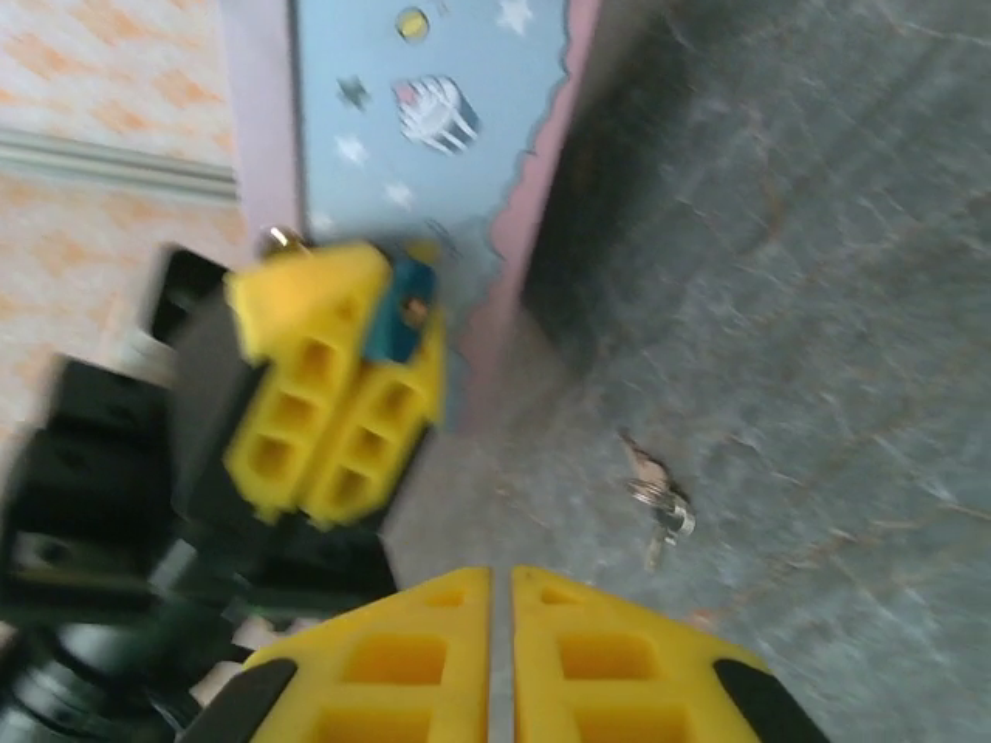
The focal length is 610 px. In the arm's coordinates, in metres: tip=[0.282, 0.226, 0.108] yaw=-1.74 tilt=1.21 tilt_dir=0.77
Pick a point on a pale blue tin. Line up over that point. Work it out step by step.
Pale blue tin: at (420, 126)
Going straight down, the gripper lands at: (881, 549)
Offset right in the image ~ -0.040 m
Offset up in the image ~ 0.097 m
Image right, in the arm's axes = (cos(yaw), sin(yaw)) = (cos(-1.74), sin(-1.74)) = (-0.168, -0.986)
Image up, in the arm's axes = (-sin(yaw), cos(yaw)) = (0.986, -0.168)
Move = offset right * image right + offset up * image up = -0.040 * (-0.168, -0.986) + 0.097 * (0.986, -0.168) = (0.102, 0.023) m
Target = tip + move = (0.282, 0.226) + (0.102, 0.023) = (0.384, 0.249) m
Distance to move = sqrt(0.102**2 + 0.023**2) = 0.105 m
Lined up to begin with (within 0.02 m)? 0.105 >= 0.02, so no
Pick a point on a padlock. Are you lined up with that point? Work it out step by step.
Padlock: at (411, 299)
Going straight down, the gripper lands at: (881, 549)
Offset right in the image ~ -0.050 m
Offset up in the image ~ 0.057 m
Image right, in the arm's axes = (cos(yaw), sin(yaw)) = (cos(-1.74), sin(-1.74)) = (-0.168, -0.986)
Image up, in the arm's axes = (-sin(yaw), cos(yaw)) = (0.986, -0.168)
Move = offset right * image right + offset up * image up = -0.050 * (-0.168, -0.986) + 0.057 * (0.986, -0.168) = (0.065, 0.040) m
Target = tip + move = (0.282, 0.226) + (0.065, 0.040) = (0.347, 0.266) m
Distance to move = sqrt(0.065**2 + 0.040**2) = 0.076 m
Lined up (within 0.02 m)? 0.076 >= 0.02, so no
